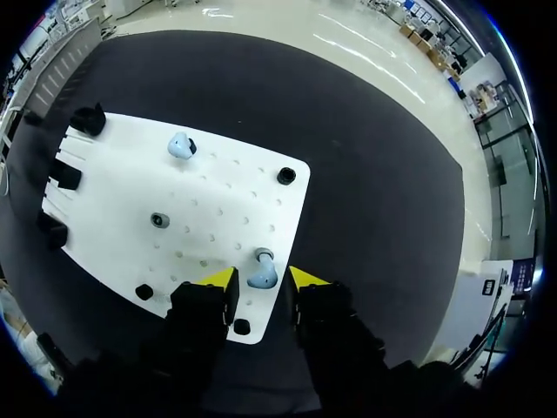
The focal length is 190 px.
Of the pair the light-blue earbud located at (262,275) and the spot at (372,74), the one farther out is the spot at (372,74).
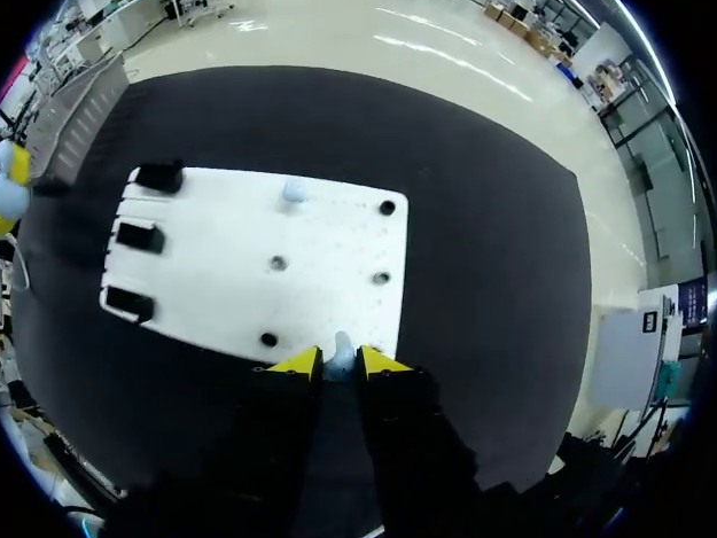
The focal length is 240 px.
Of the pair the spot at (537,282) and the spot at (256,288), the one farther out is the spot at (537,282).
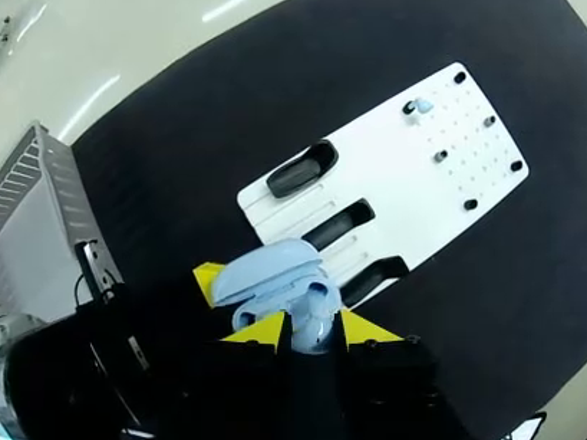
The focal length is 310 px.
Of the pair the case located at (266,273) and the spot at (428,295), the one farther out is the spot at (428,295).
